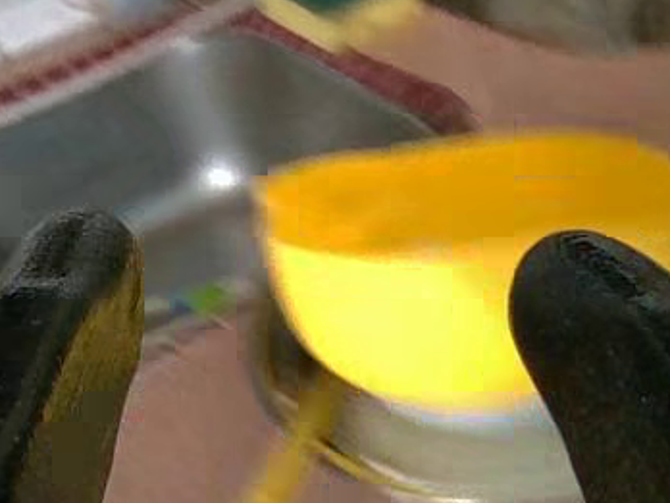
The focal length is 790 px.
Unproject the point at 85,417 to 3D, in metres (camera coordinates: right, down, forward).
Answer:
(-0.025, 0.017, 0.077)

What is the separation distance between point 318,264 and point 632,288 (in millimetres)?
113

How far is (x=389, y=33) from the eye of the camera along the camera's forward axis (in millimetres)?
492

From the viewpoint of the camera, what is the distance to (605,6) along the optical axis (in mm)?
695

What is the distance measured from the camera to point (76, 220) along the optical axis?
0.323ft

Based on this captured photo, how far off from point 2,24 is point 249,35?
0.210m

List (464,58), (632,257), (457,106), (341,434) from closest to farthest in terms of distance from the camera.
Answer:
(632,257) < (341,434) < (457,106) < (464,58)

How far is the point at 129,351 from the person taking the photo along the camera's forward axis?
9.9cm

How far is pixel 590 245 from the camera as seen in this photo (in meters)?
0.100

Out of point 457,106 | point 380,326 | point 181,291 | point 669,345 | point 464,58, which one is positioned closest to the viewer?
point 669,345

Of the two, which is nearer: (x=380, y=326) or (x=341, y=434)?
(x=380, y=326)

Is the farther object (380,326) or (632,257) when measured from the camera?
(380,326)

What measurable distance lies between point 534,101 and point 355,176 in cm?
15.7

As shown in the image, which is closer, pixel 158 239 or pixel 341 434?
pixel 341 434

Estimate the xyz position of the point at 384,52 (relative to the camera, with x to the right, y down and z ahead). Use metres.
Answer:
(0.030, -0.123, 0.474)

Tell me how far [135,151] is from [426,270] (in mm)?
474

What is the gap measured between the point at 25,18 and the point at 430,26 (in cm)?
33.9

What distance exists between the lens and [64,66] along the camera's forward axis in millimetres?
572

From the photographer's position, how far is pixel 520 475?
9.12 inches

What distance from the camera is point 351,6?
1.600 feet

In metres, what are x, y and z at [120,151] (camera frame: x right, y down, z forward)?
(-0.171, -0.080, 0.601)

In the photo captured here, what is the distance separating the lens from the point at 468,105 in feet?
1.328

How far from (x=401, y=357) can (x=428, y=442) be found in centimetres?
5.6
